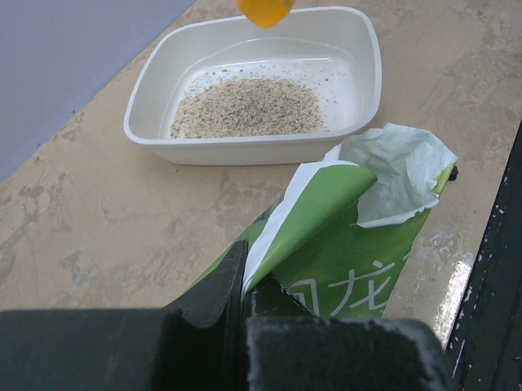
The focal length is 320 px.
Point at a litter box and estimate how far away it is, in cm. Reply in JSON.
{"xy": [323, 48], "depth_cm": 54.6}
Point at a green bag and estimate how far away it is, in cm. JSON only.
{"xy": [395, 171], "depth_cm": 20.8}
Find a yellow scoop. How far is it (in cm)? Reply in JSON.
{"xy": [265, 14], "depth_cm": 41.1}
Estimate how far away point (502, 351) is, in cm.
29.7
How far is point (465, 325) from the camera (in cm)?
31.4
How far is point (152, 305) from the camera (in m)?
0.387
